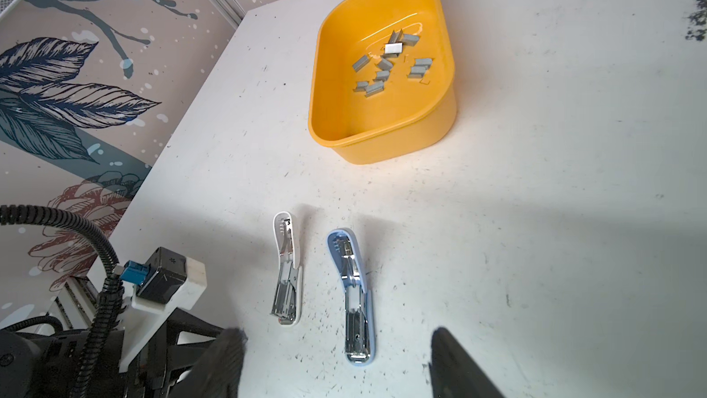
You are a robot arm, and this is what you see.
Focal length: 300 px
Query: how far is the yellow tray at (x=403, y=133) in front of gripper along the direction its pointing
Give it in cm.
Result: about 21.4 centimetres
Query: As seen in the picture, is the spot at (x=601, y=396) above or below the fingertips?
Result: below
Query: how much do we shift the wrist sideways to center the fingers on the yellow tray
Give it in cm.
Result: 7.0 centimetres to the right
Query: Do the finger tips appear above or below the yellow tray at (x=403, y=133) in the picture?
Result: below
